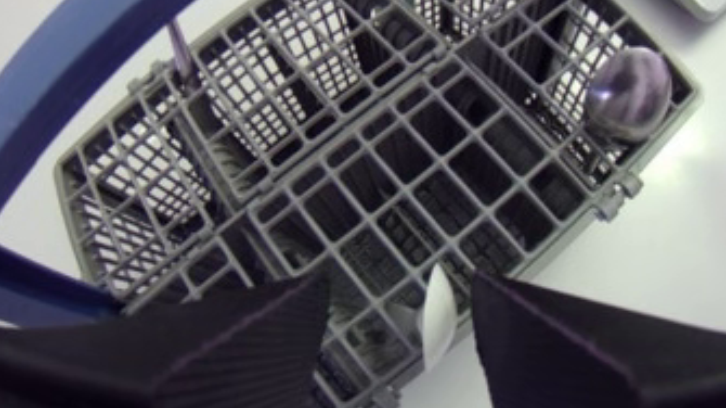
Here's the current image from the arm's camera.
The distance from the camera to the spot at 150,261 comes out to 16 cm.
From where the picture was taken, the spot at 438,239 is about 15 cm away.
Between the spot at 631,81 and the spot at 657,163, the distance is 16 cm.
